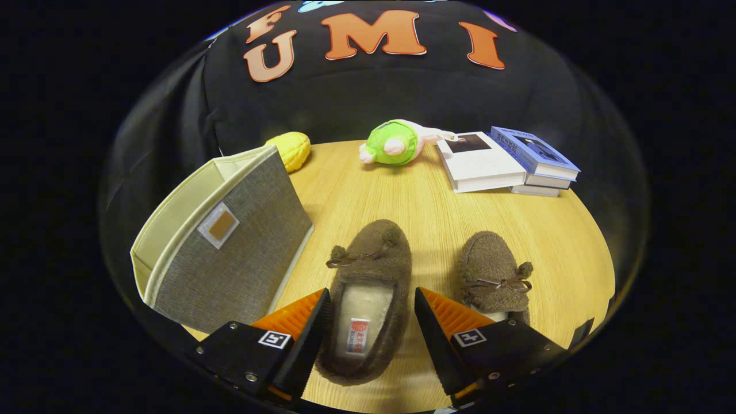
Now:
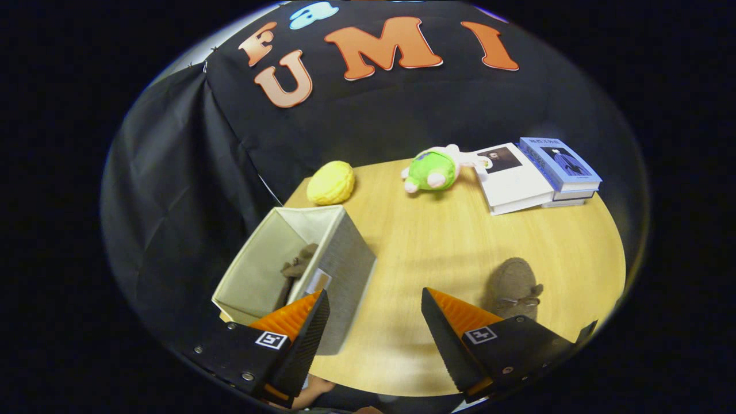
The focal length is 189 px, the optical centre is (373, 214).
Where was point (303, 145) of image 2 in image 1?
[268, 119]
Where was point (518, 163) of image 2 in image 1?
[487, 147]
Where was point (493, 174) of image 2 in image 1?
[459, 153]
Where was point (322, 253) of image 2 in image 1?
[231, 185]
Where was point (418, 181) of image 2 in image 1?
[375, 150]
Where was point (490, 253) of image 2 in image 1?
[453, 231]
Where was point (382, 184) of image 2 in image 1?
[338, 158]
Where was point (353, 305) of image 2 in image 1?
[276, 278]
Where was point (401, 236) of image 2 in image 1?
[347, 206]
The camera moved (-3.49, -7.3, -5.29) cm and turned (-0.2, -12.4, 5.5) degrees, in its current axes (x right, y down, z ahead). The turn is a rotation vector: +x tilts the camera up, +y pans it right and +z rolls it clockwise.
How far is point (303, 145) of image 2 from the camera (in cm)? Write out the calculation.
In image 1: (268, 119)
Lens distortion: too large to triangulate
Estimated depth ≈ 76.6 cm
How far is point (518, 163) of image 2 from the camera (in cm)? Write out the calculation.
In image 1: (487, 147)
Lens distortion: too large to triangulate
Estimated depth ≈ 36.2 cm
